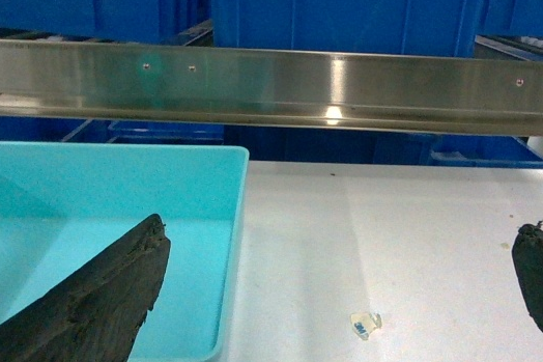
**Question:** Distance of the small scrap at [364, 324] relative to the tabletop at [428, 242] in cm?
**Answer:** Around 14.5 cm.

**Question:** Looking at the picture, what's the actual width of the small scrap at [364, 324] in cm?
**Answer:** Around 2.7 cm.

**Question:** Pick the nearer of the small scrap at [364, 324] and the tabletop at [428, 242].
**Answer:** The small scrap.

